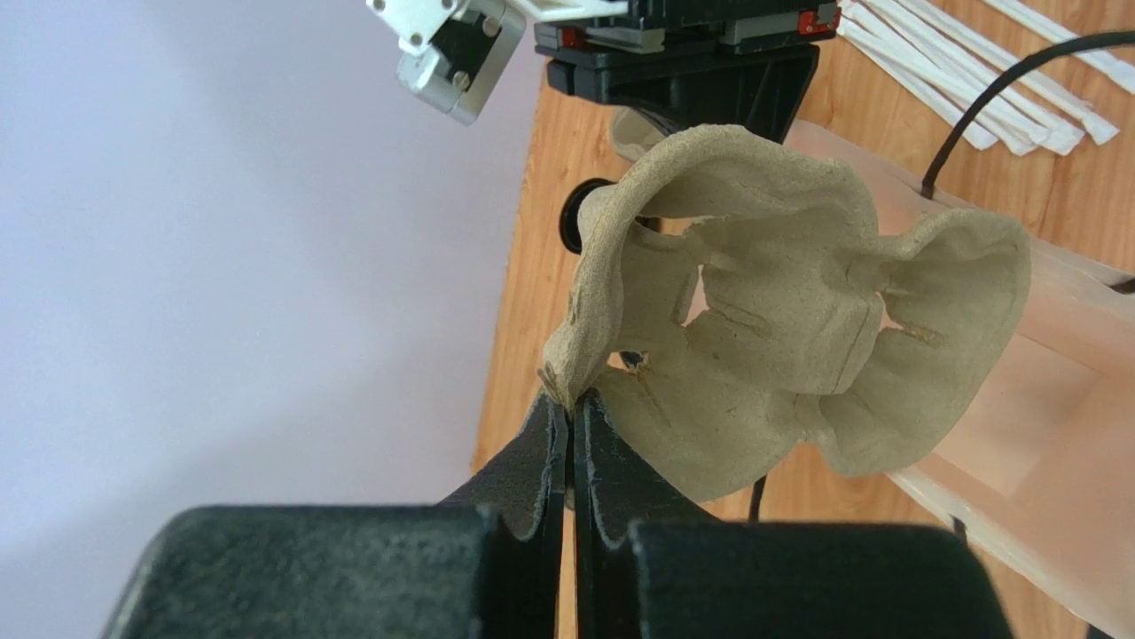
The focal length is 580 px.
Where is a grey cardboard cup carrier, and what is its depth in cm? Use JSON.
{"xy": [766, 375], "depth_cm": 16.3}
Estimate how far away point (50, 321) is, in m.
0.519
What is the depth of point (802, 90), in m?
0.247
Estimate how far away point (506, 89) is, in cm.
82.8
